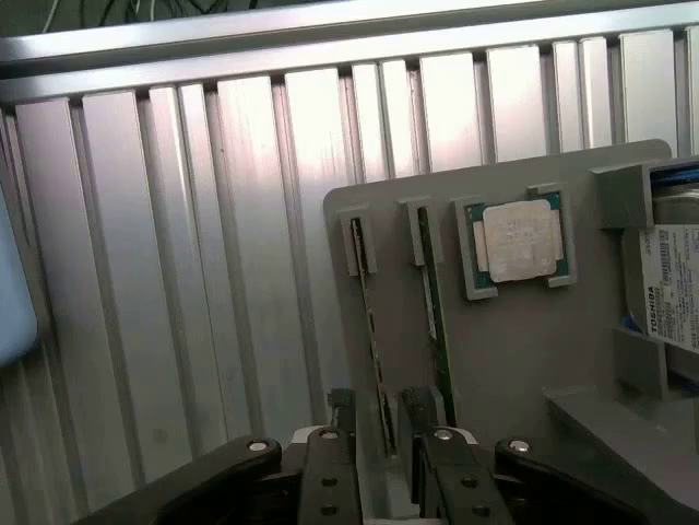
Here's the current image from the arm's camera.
Question: For this image, determine the depth of the spot at (52, 214). I need it in inches.
Answer: 10.0 inches.

Question: How far is the spot at (315, 76) located from the spot at (348, 222), in inches?
Answer: 3.7 inches.

Question: Which lies at the greater depth: the spot at (59, 485) or the spot at (512, 492)?
Answer: The spot at (59, 485).

Question: Roughly how far is the spot at (59, 485) from the spot at (52, 241) in the actual scene, in inches?
Answer: 6.0 inches.

Question: Give the depth of the spot at (315, 76) relative to the camera. I need it in inches.
Answer: 9.8 inches.

